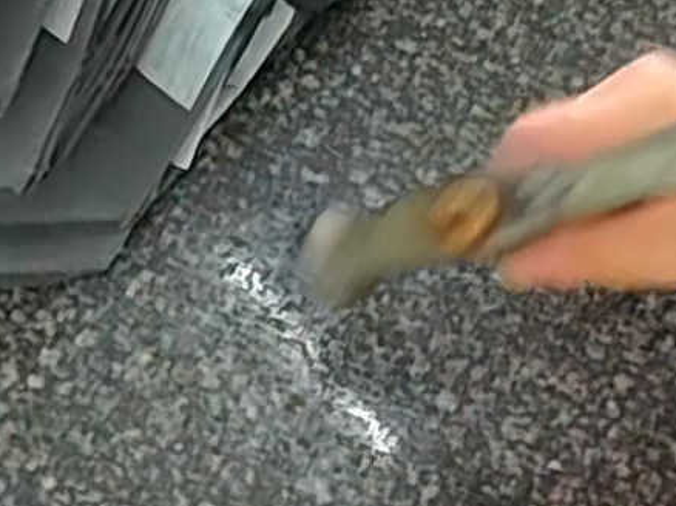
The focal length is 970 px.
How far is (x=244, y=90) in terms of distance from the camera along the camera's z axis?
41.9 cm

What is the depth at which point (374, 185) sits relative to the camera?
407mm

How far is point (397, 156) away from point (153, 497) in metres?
0.17

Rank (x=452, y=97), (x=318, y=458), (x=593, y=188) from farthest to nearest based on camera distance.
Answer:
1. (x=452, y=97)
2. (x=318, y=458)
3. (x=593, y=188)

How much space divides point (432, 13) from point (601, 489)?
21.7 cm

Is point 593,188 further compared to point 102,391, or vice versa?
point 102,391

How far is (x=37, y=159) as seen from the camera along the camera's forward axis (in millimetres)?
345

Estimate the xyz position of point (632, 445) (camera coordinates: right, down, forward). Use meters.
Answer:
(0.115, 0.075, 0.371)

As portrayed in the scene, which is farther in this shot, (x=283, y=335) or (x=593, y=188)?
(x=283, y=335)

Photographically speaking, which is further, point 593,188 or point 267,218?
point 267,218

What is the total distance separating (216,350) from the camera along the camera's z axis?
1.280 ft

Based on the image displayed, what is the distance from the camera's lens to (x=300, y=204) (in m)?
0.41

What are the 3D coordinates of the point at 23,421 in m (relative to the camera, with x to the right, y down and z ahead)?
(-0.122, 0.066, 0.384)

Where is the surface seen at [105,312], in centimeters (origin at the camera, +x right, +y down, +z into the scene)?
(-9.3, 2.4, 39.7)

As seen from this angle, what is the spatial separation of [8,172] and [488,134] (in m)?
0.19

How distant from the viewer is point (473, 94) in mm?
417

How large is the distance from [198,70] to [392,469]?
173 mm

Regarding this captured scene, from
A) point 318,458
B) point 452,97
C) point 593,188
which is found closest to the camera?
point 593,188

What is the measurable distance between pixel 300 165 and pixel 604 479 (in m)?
0.18

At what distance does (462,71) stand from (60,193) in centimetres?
17.6

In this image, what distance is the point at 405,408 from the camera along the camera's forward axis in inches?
14.94

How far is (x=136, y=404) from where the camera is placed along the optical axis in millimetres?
385

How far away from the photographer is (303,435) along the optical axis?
0.38 m
